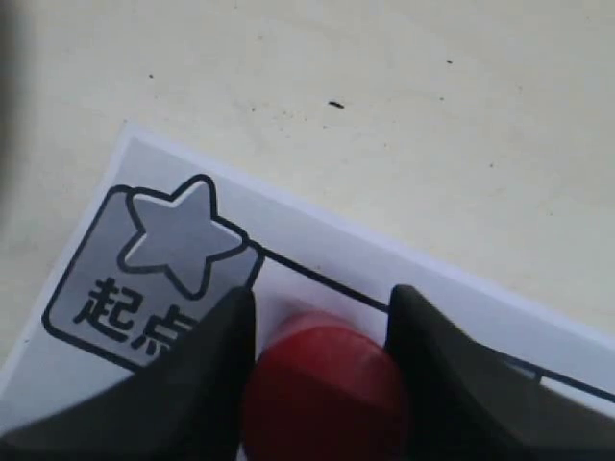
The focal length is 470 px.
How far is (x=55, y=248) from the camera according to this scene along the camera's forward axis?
0.482 ft

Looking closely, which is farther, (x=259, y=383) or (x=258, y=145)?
(x=258, y=145)

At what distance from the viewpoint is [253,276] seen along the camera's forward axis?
14.8 cm

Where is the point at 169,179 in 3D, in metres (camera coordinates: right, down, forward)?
(-0.044, -0.011, 0.151)

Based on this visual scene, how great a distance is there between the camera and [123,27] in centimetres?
15.9

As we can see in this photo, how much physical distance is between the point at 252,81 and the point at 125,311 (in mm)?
84

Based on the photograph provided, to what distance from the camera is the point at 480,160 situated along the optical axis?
0.157 metres

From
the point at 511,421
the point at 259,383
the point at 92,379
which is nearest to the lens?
the point at 511,421

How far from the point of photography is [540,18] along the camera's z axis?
0.166 metres

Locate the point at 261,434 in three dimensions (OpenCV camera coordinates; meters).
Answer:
(-0.009, 0.043, 0.093)

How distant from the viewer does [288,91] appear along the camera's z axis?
0.158 metres

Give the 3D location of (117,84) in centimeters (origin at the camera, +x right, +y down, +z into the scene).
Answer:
(-6.1, -4.2, 15.6)

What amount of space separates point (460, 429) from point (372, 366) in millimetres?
29

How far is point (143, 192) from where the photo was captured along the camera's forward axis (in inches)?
5.92

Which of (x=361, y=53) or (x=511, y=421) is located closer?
(x=511, y=421)

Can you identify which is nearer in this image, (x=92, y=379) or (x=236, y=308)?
(x=236, y=308)

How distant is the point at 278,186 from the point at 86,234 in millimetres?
61

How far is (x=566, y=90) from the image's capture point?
16.2 cm

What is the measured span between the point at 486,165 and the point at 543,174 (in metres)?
0.019

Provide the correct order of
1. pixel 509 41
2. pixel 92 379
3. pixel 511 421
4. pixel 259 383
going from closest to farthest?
pixel 511 421 < pixel 259 383 < pixel 92 379 < pixel 509 41

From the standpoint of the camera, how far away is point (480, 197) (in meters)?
0.155

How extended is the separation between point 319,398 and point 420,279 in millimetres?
67

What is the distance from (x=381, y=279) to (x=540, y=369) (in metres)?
0.055
